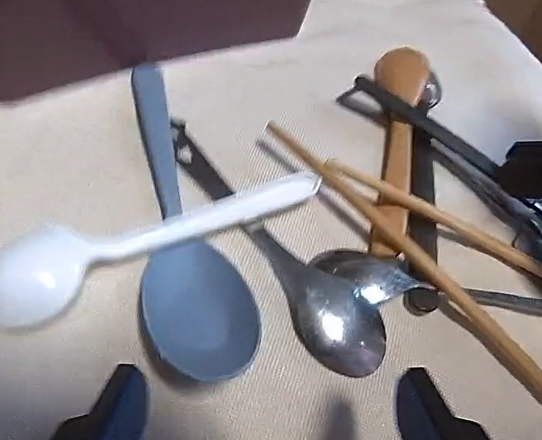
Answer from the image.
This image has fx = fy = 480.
Q1. Guess how far the point at (x=255, y=183) is from the lens. Measure in cm. No need to be exact.
A1. 19

Q2. Figure out whether the grey-blue spoon near (x=199, y=305) or the point at (x=518, y=213) is nearer the camera.
A2. grey-blue spoon near (x=199, y=305)

Q3. The brown wooden spoon near (x=396, y=138) closer than the white plastic spoon near (x=32, y=282)? True or false?
A3. false

Q4. Tell me whether the point at (x=32, y=203) is closer to the camera than the point at (x=35, y=308). True or false?
A4. false

Q5. Is it the point at (x=507, y=322) or the point at (x=22, y=274) that's closer to the camera?
A5. point at (x=22, y=274)

